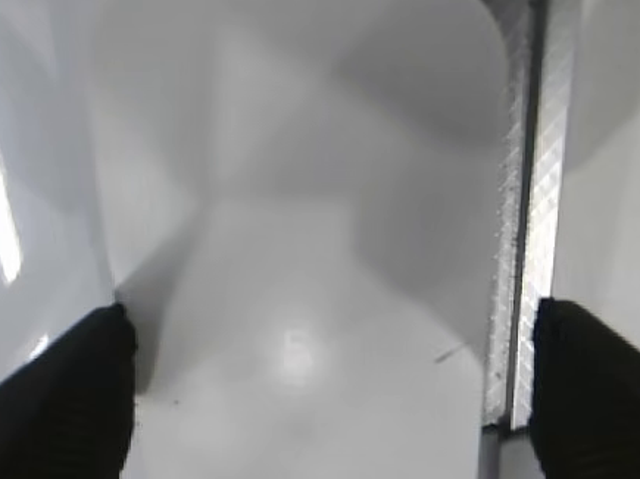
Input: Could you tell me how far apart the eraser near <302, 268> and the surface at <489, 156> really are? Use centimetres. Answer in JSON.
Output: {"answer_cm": 3.3}
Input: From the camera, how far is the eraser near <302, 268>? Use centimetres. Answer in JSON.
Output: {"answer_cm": 11.3}
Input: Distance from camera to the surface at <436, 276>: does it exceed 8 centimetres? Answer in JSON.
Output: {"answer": true}
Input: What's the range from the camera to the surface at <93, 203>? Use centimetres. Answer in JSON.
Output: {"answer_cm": 15.1}
